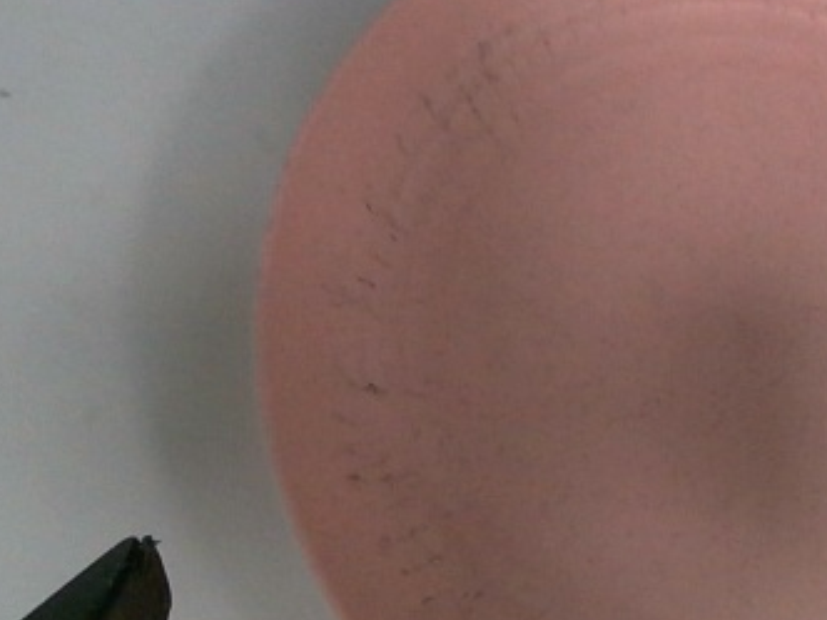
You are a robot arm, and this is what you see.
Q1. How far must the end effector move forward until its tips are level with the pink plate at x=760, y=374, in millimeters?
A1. 118 millimeters.

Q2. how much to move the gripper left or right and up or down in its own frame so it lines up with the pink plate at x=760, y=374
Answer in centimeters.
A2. Right 6.1 centimeters, then down 5.3 centimeters.

